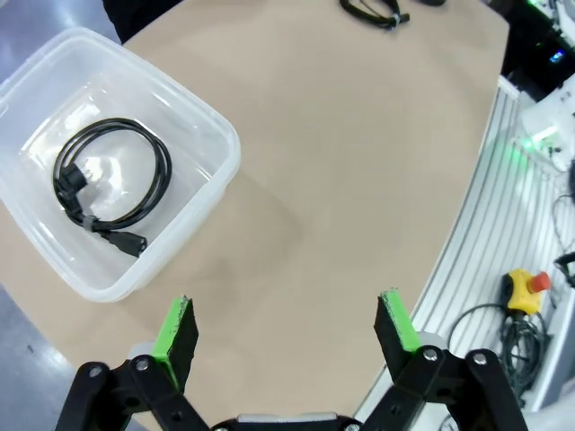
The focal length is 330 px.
[INFO] lens-to-surface at (379,101) distance (inches): 18.7
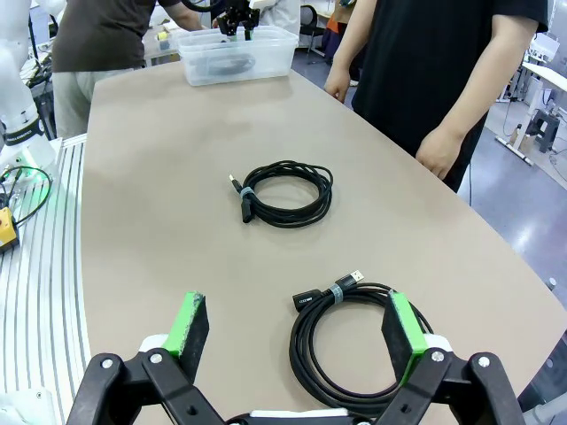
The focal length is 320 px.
[INFO] lens-to-surface at (87,152) distance (inches): 22.0
